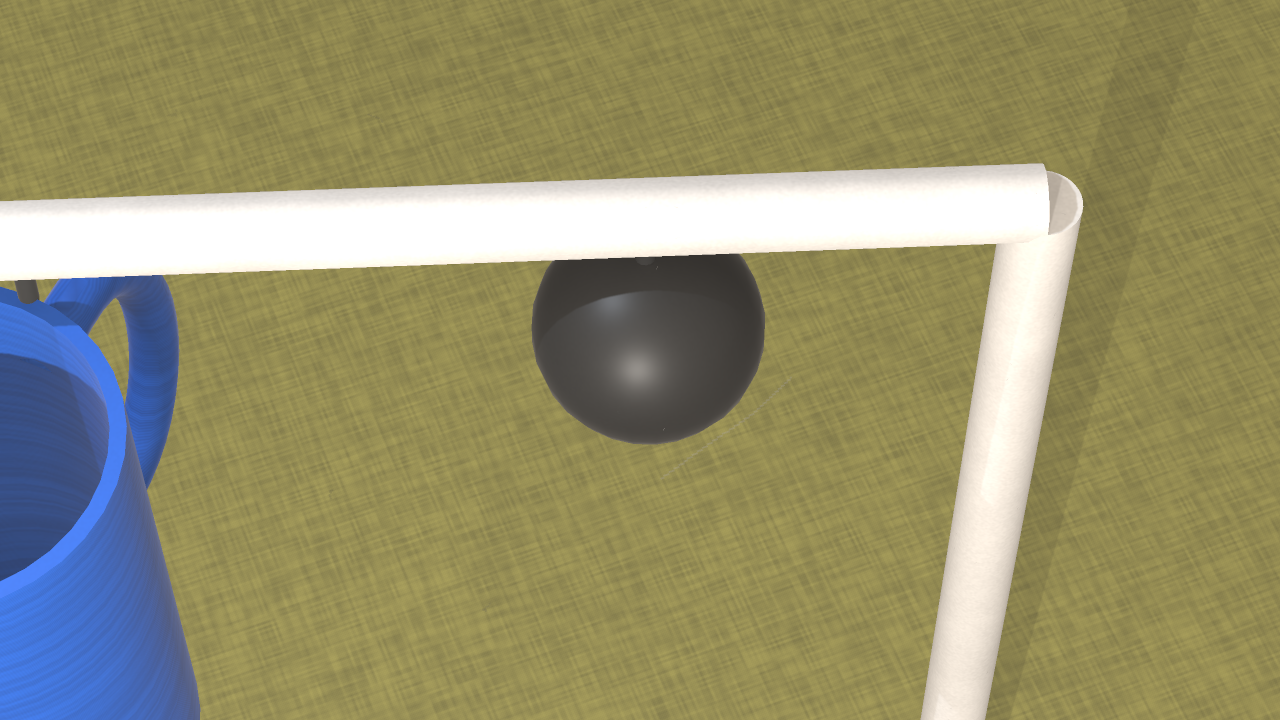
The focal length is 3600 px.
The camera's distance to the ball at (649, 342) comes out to 25.1 inches.
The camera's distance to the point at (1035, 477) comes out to 41.4 inches.
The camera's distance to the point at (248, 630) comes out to 40.2 inches.
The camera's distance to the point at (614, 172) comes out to 43.8 inches.
